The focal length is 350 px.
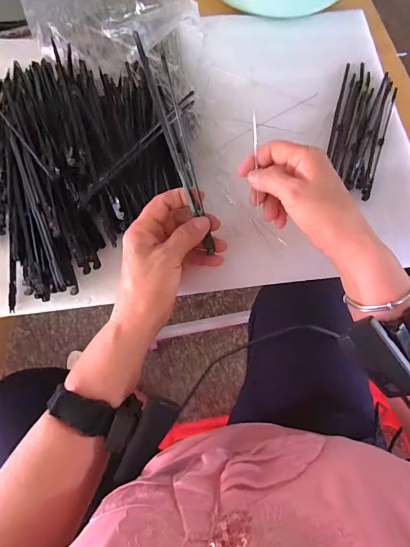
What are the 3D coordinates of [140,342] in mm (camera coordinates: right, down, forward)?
(-54, 60, 308)

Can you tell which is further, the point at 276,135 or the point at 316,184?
the point at 276,135

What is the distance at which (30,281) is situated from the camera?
1.188ft

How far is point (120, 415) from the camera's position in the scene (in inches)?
11.46

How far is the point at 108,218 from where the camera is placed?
1.200 feet

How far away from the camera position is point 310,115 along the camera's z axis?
43.0cm

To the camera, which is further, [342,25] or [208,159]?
[342,25]

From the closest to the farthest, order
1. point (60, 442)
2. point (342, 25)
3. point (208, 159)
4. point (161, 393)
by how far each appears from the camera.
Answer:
point (60, 442)
point (208, 159)
point (342, 25)
point (161, 393)

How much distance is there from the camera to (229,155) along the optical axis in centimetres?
41.0

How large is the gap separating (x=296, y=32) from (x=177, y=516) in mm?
556

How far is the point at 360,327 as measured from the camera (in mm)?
292

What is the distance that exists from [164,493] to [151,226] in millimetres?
205

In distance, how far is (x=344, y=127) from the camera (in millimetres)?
418

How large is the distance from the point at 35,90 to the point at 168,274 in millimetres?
278

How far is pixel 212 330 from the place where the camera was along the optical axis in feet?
3.472

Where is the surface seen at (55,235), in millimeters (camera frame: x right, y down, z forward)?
(-142, -36, 354)

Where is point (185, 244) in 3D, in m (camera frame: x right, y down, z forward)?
(-0.016, -0.025, 0.316)

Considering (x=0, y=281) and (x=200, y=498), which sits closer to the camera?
(x=200, y=498)

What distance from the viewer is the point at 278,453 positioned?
0.801 ft

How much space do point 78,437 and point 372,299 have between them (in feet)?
0.889

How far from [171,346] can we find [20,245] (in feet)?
2.398

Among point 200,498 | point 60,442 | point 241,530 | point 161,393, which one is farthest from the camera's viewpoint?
point 161,393

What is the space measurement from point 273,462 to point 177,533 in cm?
7.5
